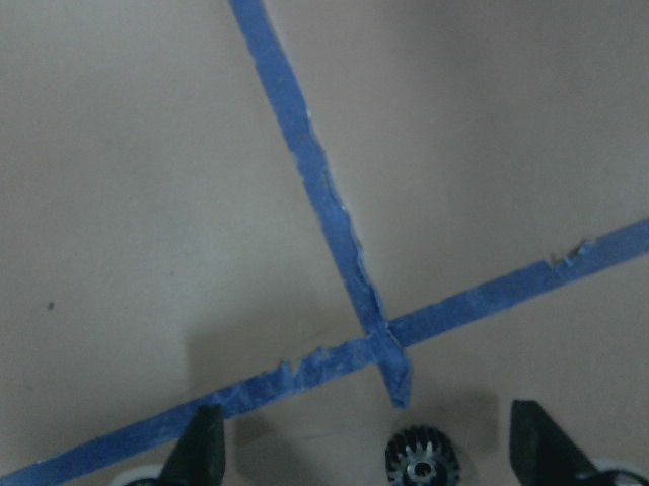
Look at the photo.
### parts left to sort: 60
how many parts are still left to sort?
There are 60 parts left to sort.

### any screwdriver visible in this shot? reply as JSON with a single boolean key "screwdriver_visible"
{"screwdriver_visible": false}

### Any idea how far the point at (500, 169) is from the bearing gear seen at (421, 461)? Report lengths in mm. Just the number.
92

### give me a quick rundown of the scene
A dim view of a greyish surface with two strips of blue tape crossing, their edges torn in places. A small dark gear with a hole in its centre is near the bottom, just below the crossing. Dark gripper fingers show at the bottom on either side of it.

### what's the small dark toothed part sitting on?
a plain greyish surface

### What distance separates the bearing gear seen at (421, 461) from the camera? Report lengths in mm. Just the number.
145

